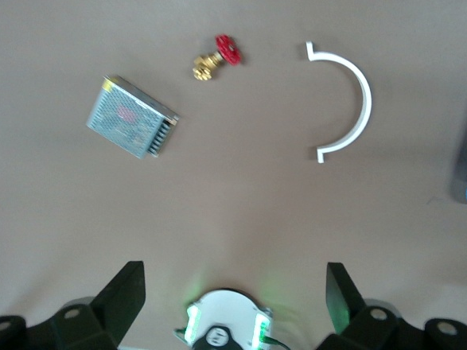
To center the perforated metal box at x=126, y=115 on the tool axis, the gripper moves 21.3 centimetres left and 11.0 centimetres up.
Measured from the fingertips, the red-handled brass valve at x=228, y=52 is 38.1 centimetres away.
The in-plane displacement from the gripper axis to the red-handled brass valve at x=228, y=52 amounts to 3.0 centimetres left and 20.2 centimetres up.
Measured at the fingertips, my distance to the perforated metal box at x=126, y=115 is 44.7 centimetres.
